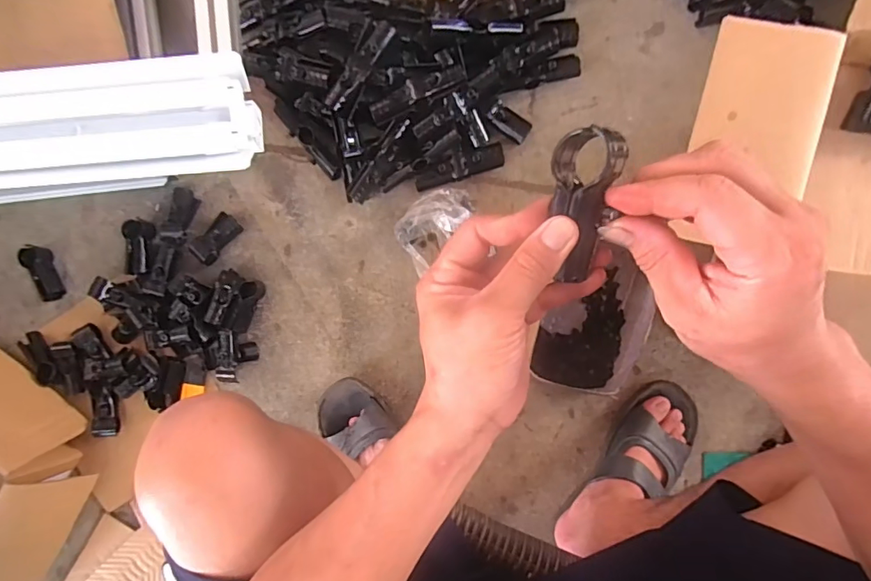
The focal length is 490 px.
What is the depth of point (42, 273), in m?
0.725
